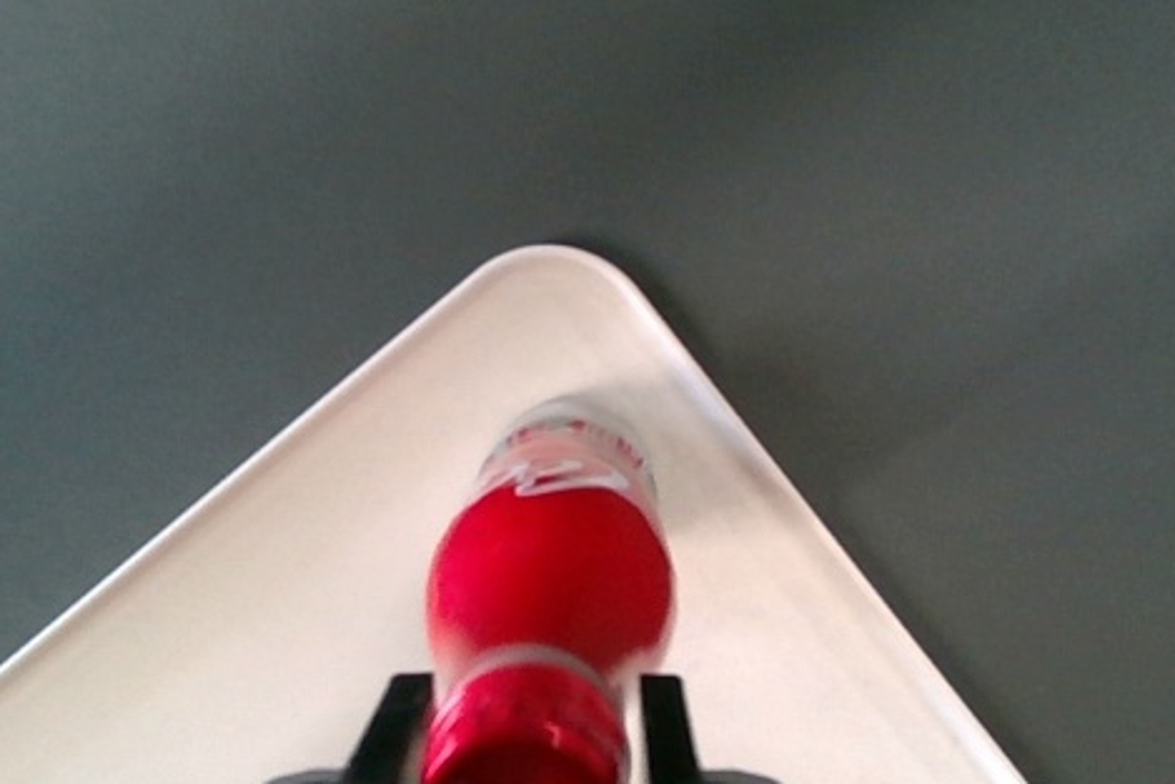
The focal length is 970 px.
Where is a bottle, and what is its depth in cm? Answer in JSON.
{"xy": [547, 584], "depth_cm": 15.6}
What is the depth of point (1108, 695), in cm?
30.5
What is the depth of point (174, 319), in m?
0.320
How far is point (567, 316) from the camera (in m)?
0.307
